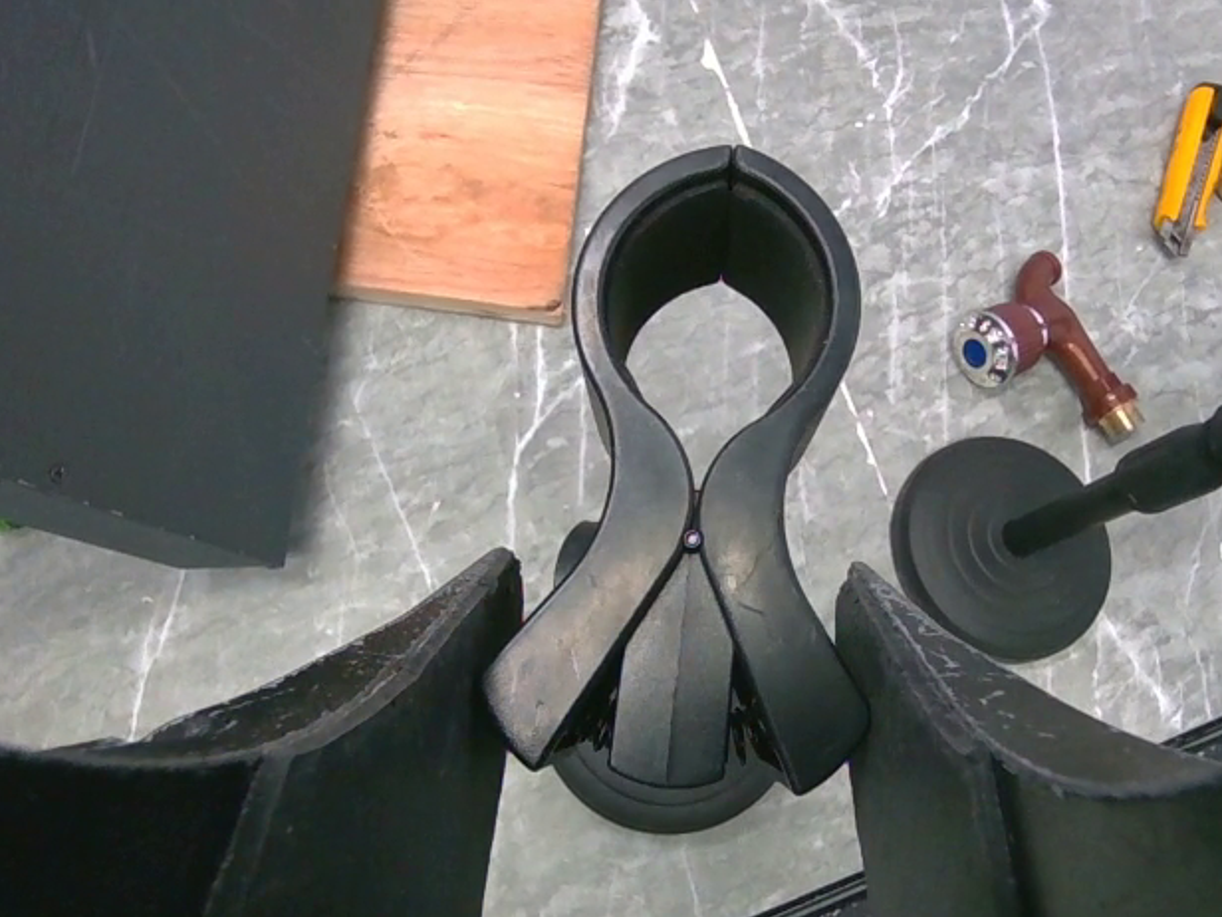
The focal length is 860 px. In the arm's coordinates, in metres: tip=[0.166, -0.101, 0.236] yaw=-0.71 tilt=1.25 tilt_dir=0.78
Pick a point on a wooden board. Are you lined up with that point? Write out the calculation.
Wooden board: pixel (461, 221)
Spot straight below the gripper: (688, 574)
Error right in the image: about -0.075 m
Error up in the image: about 0.214 m
Image right, in the arm's axes = (cos(yaw), sin(yaw)) = (cos(-0.71), sin(-0.71)) = (0.758, -0.652)
Image up, in the arm's axes = (-sin(yaw), cos(yaw)) = (0.652, 0.758)
Move = error right * image right + error up * image up = -0.075 * (0.758, -0.652) + 0.214 * (0.652, 0.758) = (0.083, 0.211) m
New position = tip + move = (0.166, -0.101) + (0.083, 0.211) = (0.249, 0.110) m
Distance to move = sqrt(0.083^2 + 0.211^2) = 0.227 m
Lined up (within 0.02 m)? 0.227 >= 0.02, so no
